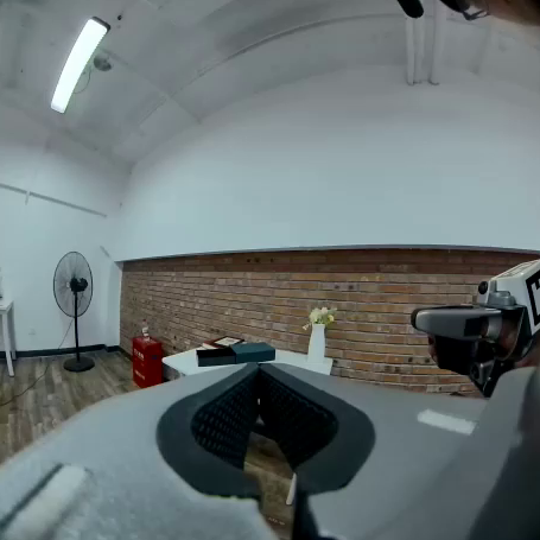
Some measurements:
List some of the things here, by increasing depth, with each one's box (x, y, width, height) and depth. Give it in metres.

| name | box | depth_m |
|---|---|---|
| small white table | [163, 349, 170, 27] | 0.857 |
| dark teal box | [233, 343, 42, 20] | 0.929 |
| white vase | [307, 324, 18, 39] | 0.961 |
| red drawer cabinet | [132, 337, 31, 51] | 1.584 |

